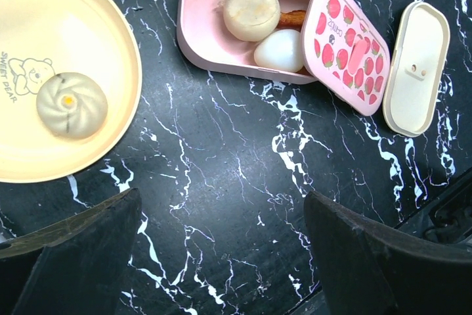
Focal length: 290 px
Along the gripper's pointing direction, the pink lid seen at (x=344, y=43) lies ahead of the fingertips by 219 mm.
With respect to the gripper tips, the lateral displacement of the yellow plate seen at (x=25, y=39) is 183 mm to the left.
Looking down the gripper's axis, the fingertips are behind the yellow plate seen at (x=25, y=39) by 169 mm.
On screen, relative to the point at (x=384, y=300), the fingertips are higher.
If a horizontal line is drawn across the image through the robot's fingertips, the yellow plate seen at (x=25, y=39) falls above it.
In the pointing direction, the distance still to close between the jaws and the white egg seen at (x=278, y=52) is 187 mm.
